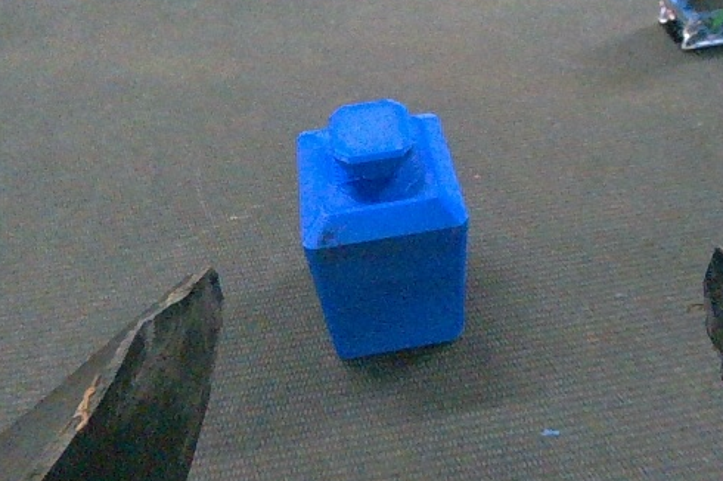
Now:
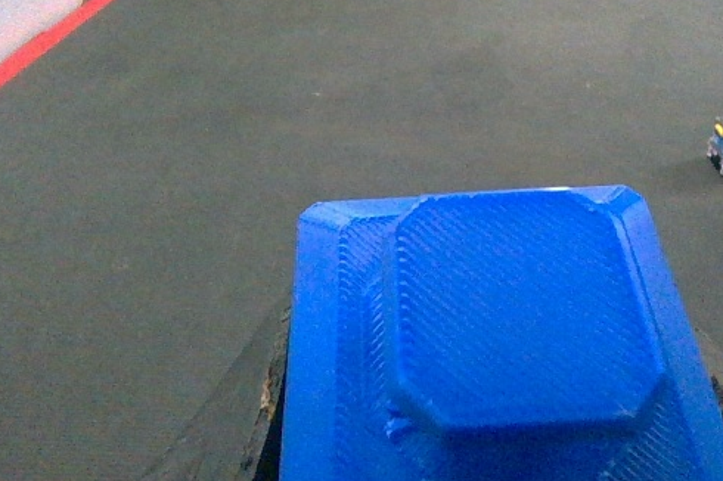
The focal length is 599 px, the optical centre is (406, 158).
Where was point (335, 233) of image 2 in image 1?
moved
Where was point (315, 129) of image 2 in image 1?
[66, 53]
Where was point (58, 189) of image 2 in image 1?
out of view
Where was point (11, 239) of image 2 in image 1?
out of view
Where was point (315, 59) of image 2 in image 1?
out of view
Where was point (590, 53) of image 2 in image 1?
out of view
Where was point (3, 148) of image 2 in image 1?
out of view
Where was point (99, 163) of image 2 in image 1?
out of view
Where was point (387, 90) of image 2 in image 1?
out of view
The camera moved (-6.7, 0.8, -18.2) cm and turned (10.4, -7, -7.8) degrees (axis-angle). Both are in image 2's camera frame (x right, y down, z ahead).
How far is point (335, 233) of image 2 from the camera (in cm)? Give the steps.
In image 1: it moved, so can't triangulate
Depth by eye ≈ 7.2 cm
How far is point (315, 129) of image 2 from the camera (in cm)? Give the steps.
In image 1: (66, 53)
Lens distortion: small
With the camera's turn undone = (66, 53) rotated by (-10.4, 7, 7.8) degrees = (171, 129)
Disparity in x = 171 - 315 = -144 px
Pixels from centre = 171 - 406 = -235 px
Depth = (focal length * move right - pixels from centre * move ahead) / disparity = (599 * (-6.7) - (-235) * (-18.2)) / (-144) = (-4013.3 - 4277) / (-144) = -8290.3 / (-144) = 57.6 cm
